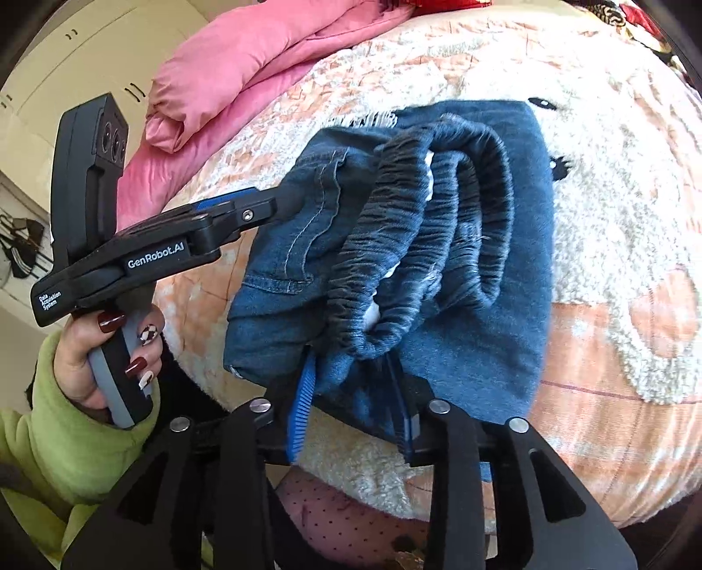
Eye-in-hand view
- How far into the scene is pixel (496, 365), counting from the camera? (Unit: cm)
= 10.4
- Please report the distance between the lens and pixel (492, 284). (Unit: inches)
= 4.2
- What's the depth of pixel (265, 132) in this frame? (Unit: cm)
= 37.8
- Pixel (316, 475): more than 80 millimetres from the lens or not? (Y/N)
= Y
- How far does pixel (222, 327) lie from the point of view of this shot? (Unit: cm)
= 22.6
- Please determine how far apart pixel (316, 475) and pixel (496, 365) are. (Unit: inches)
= 5.6
